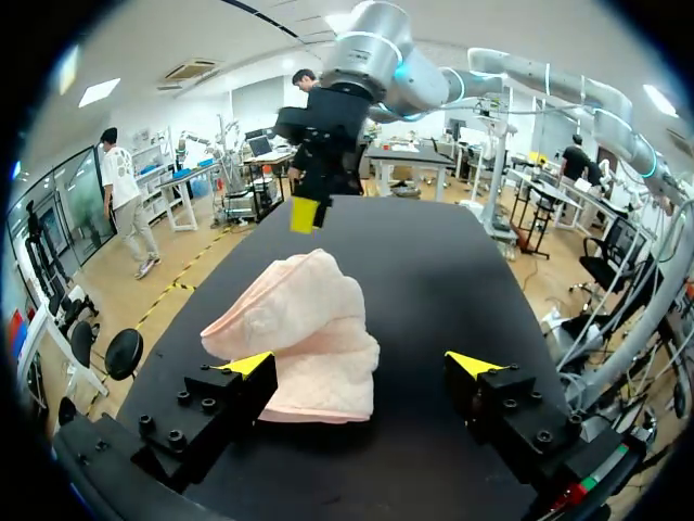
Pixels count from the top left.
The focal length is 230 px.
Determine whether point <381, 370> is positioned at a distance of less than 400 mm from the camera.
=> yes
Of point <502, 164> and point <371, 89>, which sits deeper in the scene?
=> point <502, 164>
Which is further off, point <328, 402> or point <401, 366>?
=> point <401, 366>
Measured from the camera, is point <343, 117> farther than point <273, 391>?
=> yes
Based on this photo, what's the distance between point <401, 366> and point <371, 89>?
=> 356 mm
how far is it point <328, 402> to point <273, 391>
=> 116 mm
